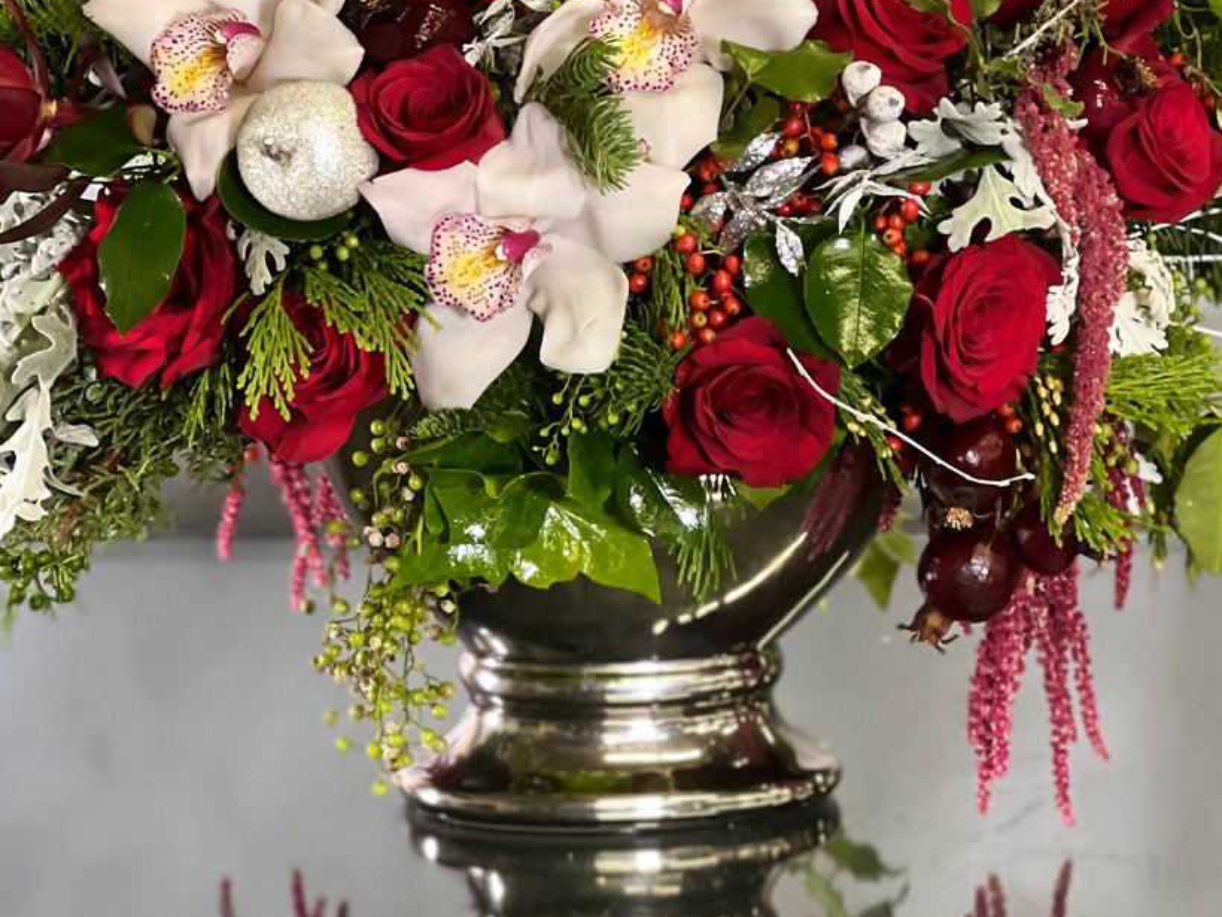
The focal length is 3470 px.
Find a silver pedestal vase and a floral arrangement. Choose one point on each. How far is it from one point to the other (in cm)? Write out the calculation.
Silver pedestal vase: pixel (644, 683), depth ≈ 143.9 cm
Floral arrangement: pixel (617, 124), depth ≈ 125.7 cm
Gap across the image ≈ 23.7 cm
Depth gap = 143.9 − 125.7 = 18.2 cm
Distance = √(gap across the image² + depth gap²) = √(23.7² + 18.2²) = 29.9 cm
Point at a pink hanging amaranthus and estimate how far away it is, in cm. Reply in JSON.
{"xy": [1096, 260], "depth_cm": 131.4}
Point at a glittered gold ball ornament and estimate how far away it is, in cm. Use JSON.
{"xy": [304, 151], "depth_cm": 125.3}
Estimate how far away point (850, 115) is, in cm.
132.2
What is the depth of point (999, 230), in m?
1.31
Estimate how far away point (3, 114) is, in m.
1.25
